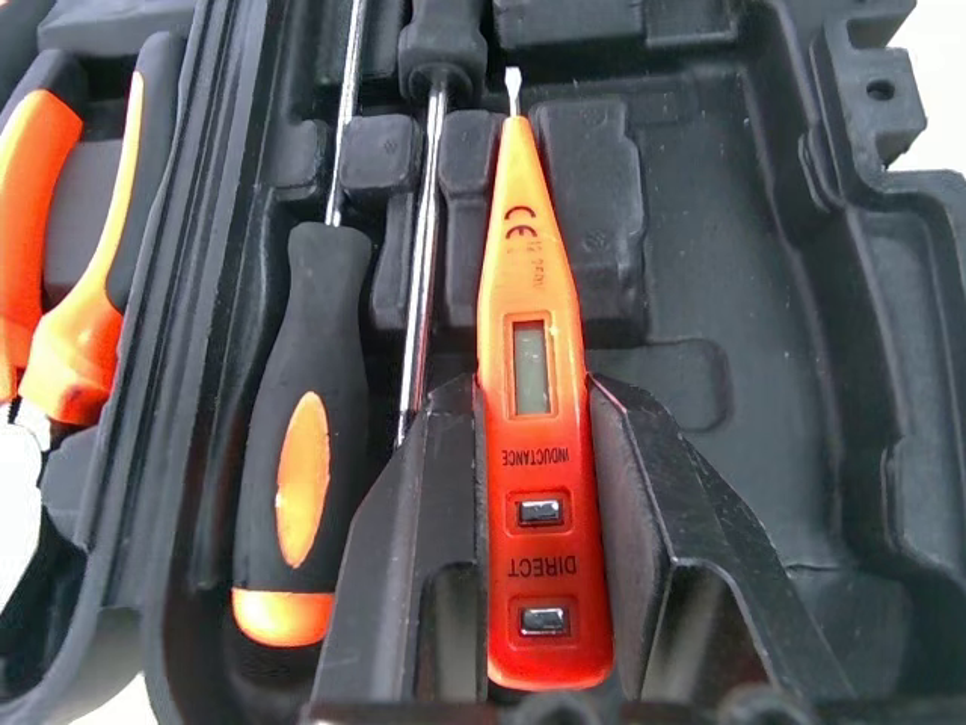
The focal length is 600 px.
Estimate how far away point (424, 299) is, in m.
0.12
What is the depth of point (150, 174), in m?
0.14
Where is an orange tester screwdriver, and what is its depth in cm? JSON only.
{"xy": [551, 635], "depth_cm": 7.9}
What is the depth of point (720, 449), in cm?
11.5
